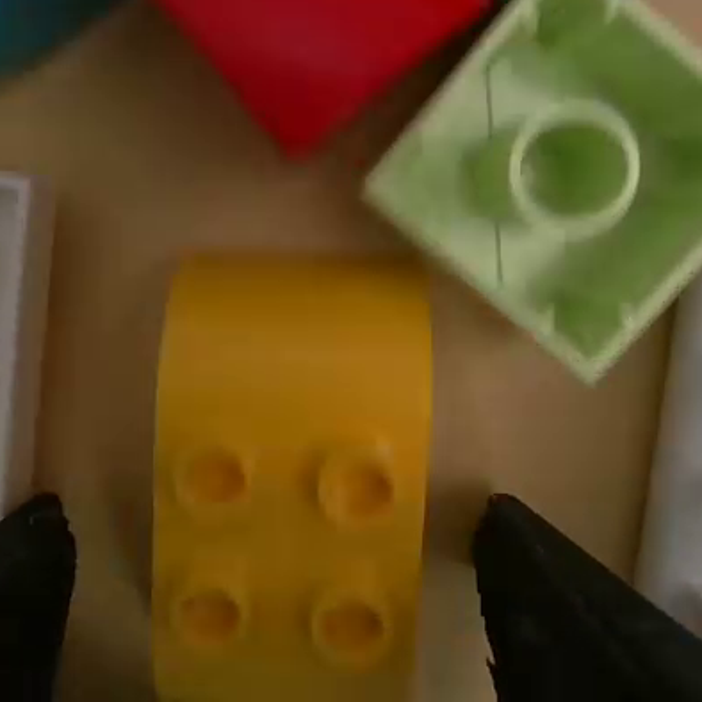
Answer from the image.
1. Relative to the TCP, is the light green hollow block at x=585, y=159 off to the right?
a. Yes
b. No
a.
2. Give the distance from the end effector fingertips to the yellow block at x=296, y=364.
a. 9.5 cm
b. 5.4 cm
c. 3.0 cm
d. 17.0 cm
c.
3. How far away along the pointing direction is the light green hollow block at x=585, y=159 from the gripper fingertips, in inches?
0.2 in
